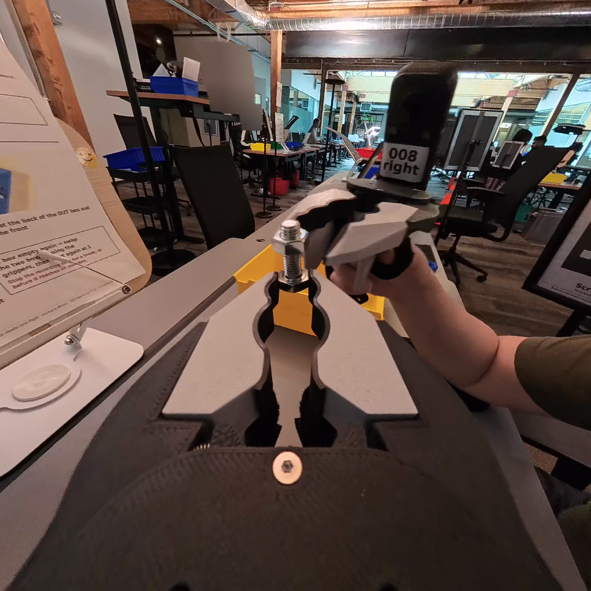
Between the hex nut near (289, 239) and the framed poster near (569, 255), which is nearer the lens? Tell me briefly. It looks like the hex nut is nearer.
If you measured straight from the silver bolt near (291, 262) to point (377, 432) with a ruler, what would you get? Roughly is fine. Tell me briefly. Straight line: 3 in.
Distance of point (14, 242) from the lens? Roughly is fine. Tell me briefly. Point (14, 242) sits about 10 in away.
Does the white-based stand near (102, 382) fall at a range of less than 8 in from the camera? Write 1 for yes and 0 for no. 0
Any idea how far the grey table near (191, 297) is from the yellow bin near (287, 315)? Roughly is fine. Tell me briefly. I get 10 in.
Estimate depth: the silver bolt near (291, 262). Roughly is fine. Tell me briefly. Estimated at 5 in.
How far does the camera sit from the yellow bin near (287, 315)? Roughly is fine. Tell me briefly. The depth is 19 in.
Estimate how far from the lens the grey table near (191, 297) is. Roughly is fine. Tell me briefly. Roughly 23 in.
